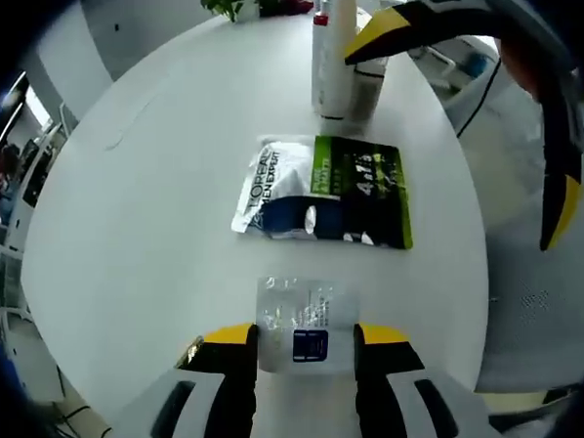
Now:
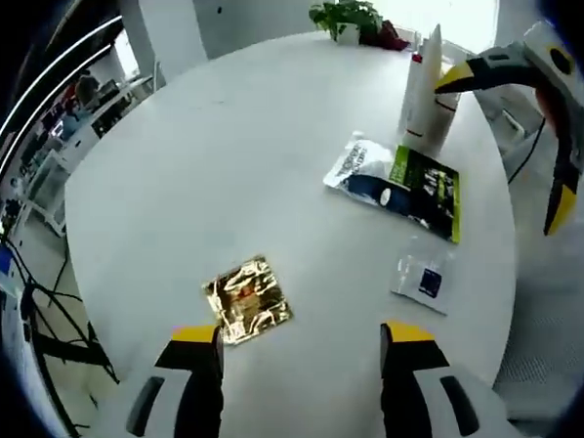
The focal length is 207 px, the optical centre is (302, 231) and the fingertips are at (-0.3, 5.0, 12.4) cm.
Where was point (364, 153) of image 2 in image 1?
[275, 165]
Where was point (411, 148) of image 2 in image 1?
[333, 134]
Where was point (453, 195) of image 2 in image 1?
[397, 182]
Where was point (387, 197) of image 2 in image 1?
[313, 221]
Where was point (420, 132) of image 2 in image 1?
[339, 114]
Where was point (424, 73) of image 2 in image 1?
[334, 37]
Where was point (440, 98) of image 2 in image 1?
[361, 67]
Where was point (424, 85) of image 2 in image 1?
[336, 52]
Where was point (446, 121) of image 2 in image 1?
[373, 91]
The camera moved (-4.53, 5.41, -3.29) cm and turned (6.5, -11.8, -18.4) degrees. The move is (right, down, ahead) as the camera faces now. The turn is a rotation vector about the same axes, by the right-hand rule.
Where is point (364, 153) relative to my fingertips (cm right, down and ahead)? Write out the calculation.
Same point in image 1: (275, 165)
Lens distortion: too large to triangulate
Depth by eye ≈ 23.6 cm
Right of the camera ≈ 7.7 cm
Down from the camera ≈ -9.6 cm
From the fingertips = (right, down, depth) - fingertips = (7.7, -9.6, 23.6) - (-0.3, 5.0, 12.4) = (8.0, -14.6, 11.2) cm
If I closed now, would that point be between the fingertips? no
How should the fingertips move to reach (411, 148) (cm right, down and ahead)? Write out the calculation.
Same point in image 1: (333, 134)
Lens distortion: too large to triangulate
Depth by eye ≈ 23.3 cm
Right of the camera ≈ 14.6 cm
Down from the camera ≈ -11.1 cm
From the fingertips = (right, down, depth) - fingertips = (14.6, -11.1, 23.3) - (-0.3, 5.0, 12.4) = (14.9, -16.1, 10.9) cm
If I closed now, would that point be between the fingertips? no
